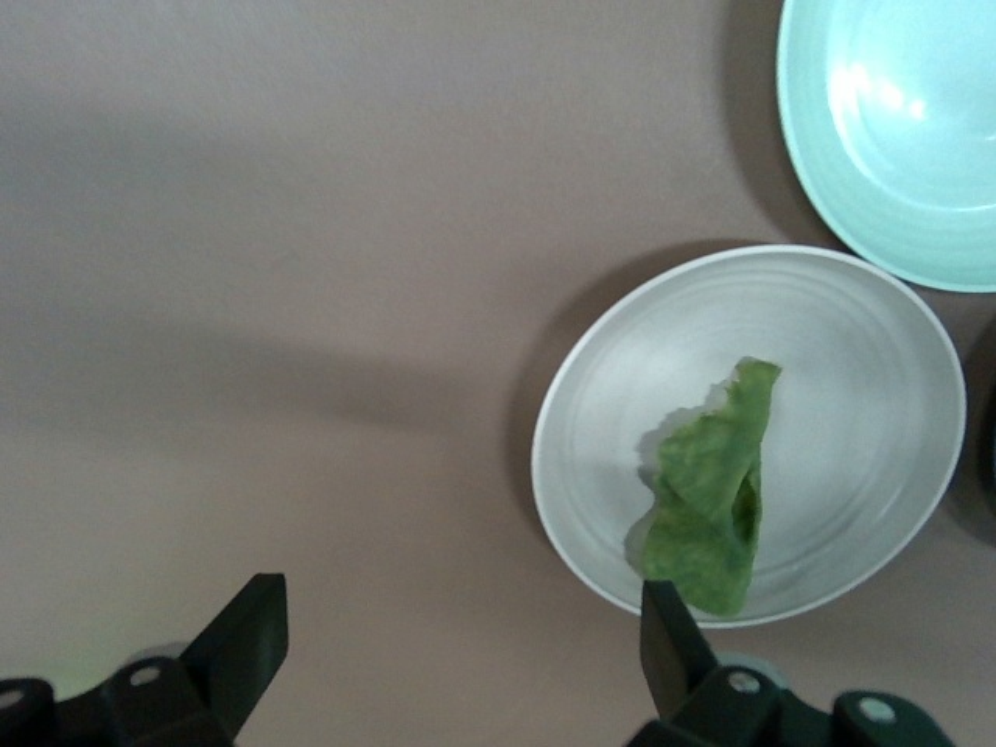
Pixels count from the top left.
**Tell me the distance from the viewpoint to the lettuce at pixel (710, 505). Reply in plain English.**
That's 27.1 centimetres.

**Side of the lettuce at pixel (710, 505) with respect to the end effector: left or right? Reply in plain English.**
Right, that's it.

**The beige plate at pixel (609, 422), left of the hand or right of it? Reply in plain English.**
Right, that's it.

**Is moving up or moving down in the wrist cam view what aims the gripper at the beige plate at pixel (609, 422)? Reply in plain English.**
The answer is up.

